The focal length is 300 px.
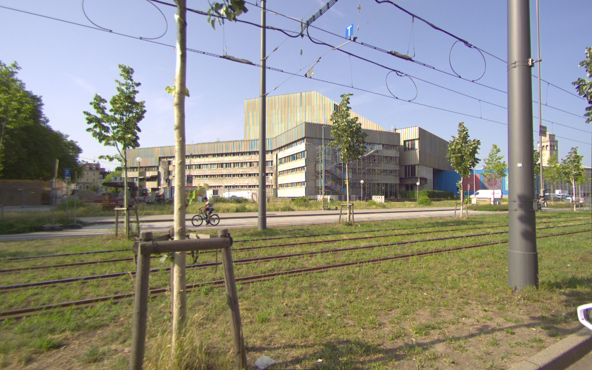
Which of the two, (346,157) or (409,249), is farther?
(346,157)

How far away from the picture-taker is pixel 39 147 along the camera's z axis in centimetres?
5967

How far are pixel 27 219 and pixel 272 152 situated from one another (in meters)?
64.4

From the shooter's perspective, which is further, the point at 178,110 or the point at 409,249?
the point at 409,249

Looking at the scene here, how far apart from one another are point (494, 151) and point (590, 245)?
1437 inches

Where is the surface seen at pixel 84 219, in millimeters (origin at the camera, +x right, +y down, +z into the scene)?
(-12484, 1830, 17693)

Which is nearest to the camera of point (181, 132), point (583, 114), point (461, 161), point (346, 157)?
point (181, 132)

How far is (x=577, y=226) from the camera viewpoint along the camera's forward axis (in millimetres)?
14399

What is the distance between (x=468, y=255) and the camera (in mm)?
7495

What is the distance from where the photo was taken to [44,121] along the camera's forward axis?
224ft

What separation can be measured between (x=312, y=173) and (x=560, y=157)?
38.8 meters

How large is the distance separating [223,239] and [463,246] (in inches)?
284

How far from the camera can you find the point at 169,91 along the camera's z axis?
2.34 meters

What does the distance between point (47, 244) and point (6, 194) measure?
3777cm

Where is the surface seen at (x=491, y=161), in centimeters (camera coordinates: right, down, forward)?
(2463, -311, 3871)

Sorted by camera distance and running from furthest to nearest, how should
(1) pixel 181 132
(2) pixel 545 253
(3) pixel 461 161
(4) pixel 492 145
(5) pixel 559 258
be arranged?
1. (4) pixel 492 145
2. (3) pixel 461 161
3. (2) pixel 545 253
4. (5) pixel 559 258
5. (1) pixel 181 132

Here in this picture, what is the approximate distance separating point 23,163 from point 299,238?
69.7m

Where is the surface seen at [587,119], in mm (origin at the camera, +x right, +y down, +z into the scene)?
(7557, -1704, 7932)

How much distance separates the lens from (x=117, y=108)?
10.1 meters

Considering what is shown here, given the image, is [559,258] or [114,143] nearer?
[559,258]

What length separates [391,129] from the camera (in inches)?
2781

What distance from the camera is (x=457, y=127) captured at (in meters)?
21.0

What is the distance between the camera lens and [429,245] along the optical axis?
881 cm
